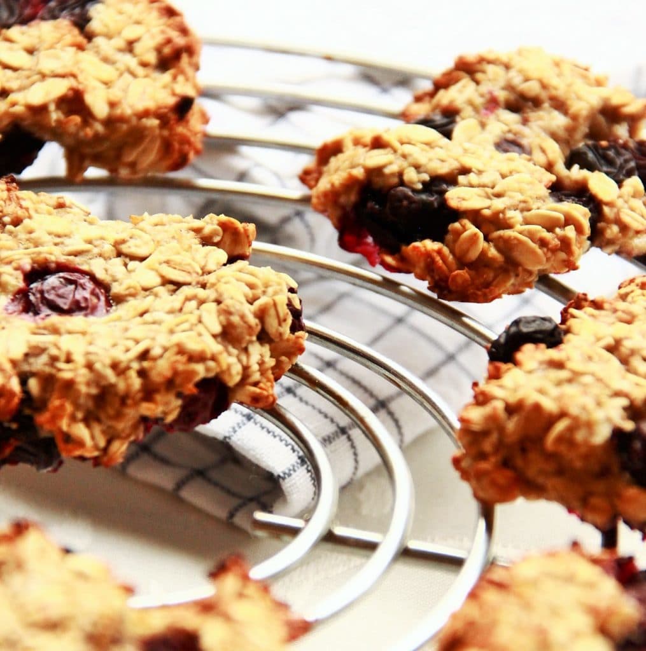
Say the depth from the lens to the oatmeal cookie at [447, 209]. The oatmeal cookie at [447, 209] is at a depth of 30.5 centimeters.
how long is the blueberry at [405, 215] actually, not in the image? Based on the photo, the length of the blueberry at [405, 215] is estimated at 2.1 centimeters.
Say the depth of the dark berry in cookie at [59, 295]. The range from the camera to the dark berry in cookie at [59, 295] is 27.9 centimeters.
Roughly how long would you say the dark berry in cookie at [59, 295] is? Along its longest axis, the dark berry in cookie at [59, 295] measures 1.9 centimeters.
